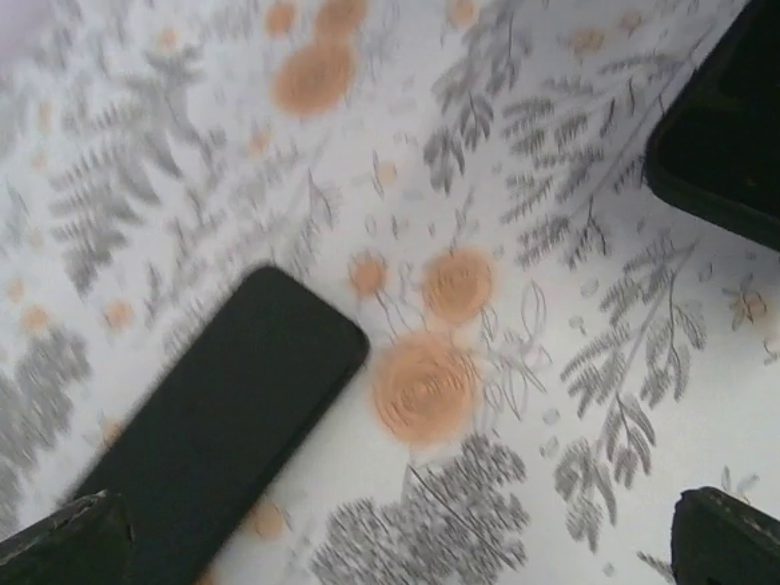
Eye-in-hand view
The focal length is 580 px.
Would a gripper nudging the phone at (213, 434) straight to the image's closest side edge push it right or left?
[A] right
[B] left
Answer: B
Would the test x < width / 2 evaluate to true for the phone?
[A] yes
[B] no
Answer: A
